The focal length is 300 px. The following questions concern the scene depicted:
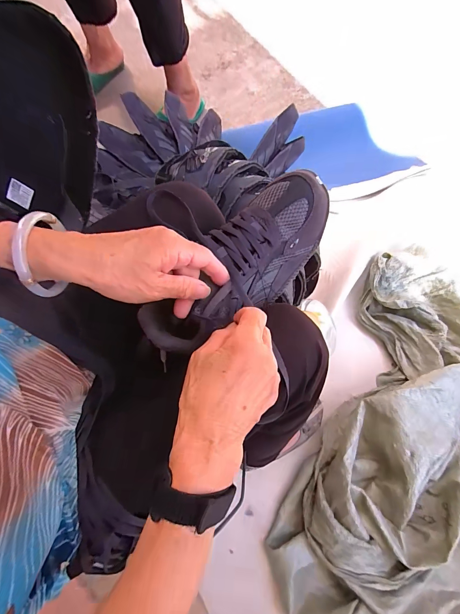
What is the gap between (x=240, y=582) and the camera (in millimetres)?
600

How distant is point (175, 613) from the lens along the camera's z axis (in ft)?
0.619

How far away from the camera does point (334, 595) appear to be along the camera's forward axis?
1.896ft

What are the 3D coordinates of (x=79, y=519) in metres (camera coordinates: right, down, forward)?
(-0.143, 0.204, 0.281)

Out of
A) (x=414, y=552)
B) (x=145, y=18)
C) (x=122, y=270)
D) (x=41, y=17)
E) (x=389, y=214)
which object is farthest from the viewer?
(x=389, y=214)

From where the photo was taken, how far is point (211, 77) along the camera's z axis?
97.6cm

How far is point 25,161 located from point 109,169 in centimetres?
34.6

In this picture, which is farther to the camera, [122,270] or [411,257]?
[411,257]

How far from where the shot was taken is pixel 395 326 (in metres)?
0.709

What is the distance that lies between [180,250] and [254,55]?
1059 millimetres

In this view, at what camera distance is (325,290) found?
2.469ft

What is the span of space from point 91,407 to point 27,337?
0.364ft

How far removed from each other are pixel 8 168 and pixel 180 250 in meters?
0.266

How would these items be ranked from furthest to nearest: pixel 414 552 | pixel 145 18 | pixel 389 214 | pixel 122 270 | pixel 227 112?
pixel 227 112 → pixel 389 214 → pixel 145 18 → pixel 414 552 → pixel 122 270

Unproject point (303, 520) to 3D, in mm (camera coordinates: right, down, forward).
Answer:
(161, 463, 613)

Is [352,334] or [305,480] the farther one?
[352,334]

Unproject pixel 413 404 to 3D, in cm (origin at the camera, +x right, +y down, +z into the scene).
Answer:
(35.6, 19.1, 55.6)

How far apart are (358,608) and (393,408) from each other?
396 millimetres

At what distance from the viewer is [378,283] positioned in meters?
0.709

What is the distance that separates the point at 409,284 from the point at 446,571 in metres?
0.646

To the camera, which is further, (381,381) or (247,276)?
(381,381)

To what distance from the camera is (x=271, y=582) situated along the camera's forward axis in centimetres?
58.8

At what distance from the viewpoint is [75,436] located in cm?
30.9
